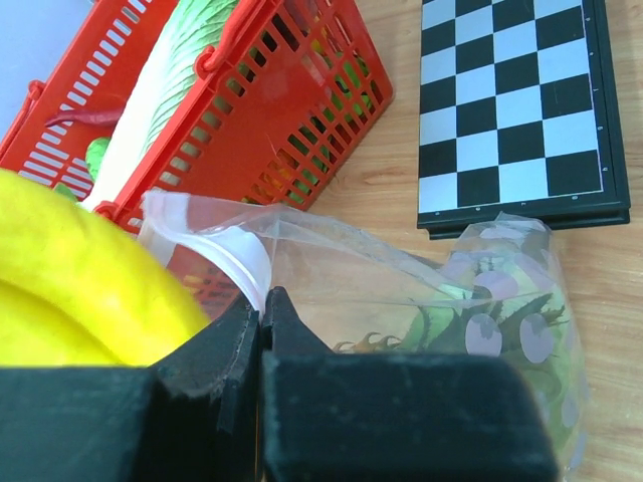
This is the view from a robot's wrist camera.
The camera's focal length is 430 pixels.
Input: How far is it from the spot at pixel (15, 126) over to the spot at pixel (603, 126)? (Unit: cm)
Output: 63.3 cm
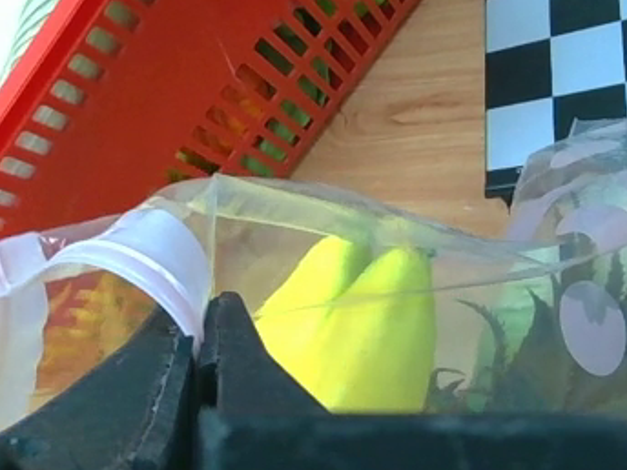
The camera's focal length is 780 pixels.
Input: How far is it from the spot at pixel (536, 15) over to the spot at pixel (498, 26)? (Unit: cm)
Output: 2.2 cm
